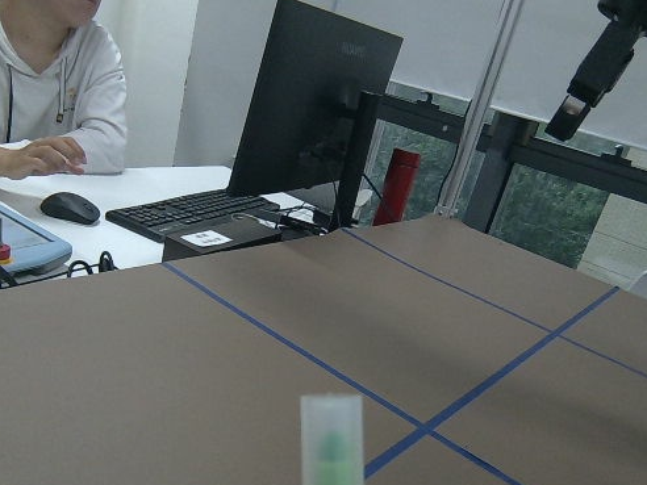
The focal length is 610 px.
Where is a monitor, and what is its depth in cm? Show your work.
Pixel: (326, 63)
Endpoints: (291, 189), (340, 16)
Apparent size = sqrt((340 - 291)^2 + (189 - 16)^2) = 180 px
Physical size ≈ 31.3 cm
Depth = focal length * physical size / apparent size = 610 * 31.3 / 180 = 106.1 cm
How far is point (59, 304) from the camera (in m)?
0.632
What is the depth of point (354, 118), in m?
1.177
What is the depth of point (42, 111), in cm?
135.2
